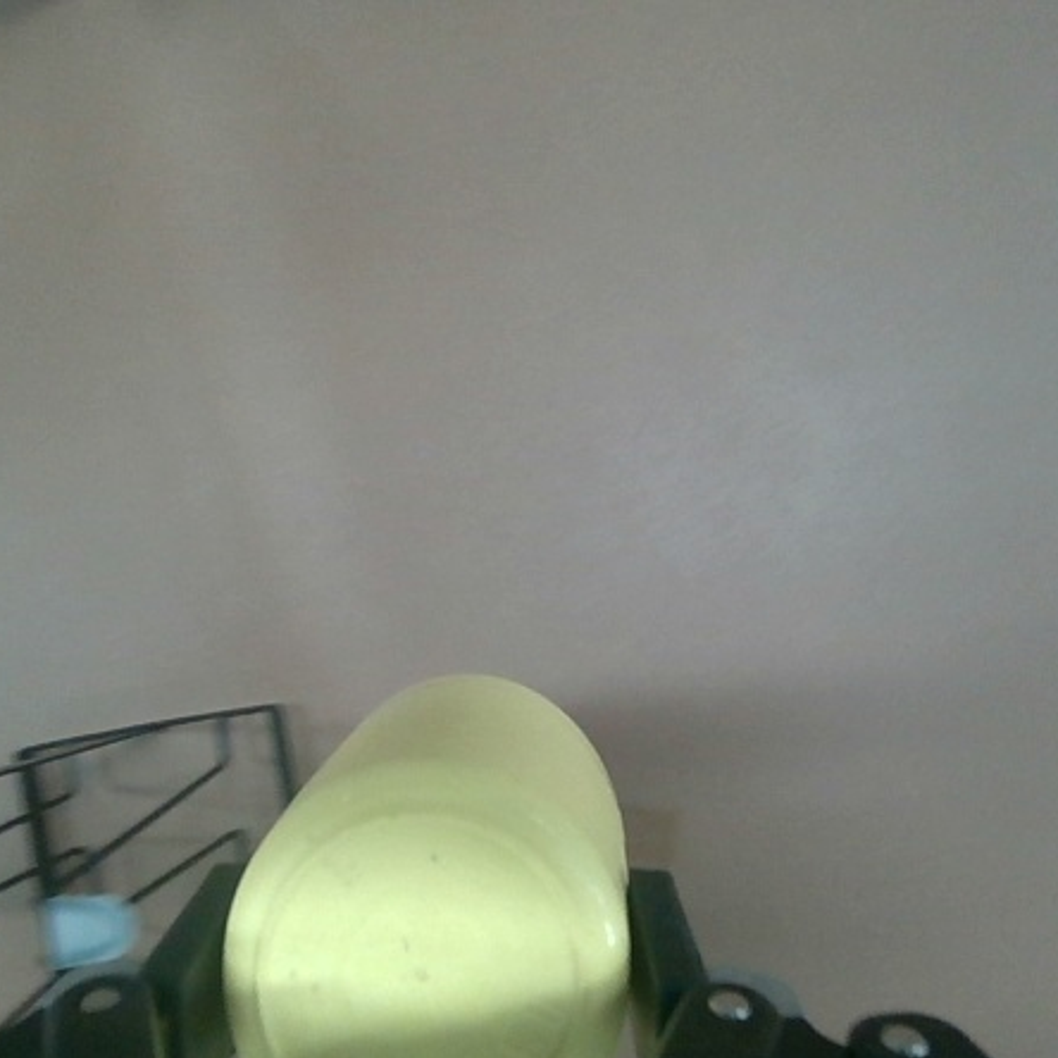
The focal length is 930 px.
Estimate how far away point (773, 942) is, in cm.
38.0
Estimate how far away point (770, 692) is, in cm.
38.1
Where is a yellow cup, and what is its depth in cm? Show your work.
Location: (425, 959)
Edge pixels: (232, 910), (623, 910)
Size in the image = 623 - 232 = 391 px
Real size: about 5.2 cm
Depth = focal length * real size / size in the image = 930 * 5.2 / 391 = 12.4 cm
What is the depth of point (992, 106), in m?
0.367
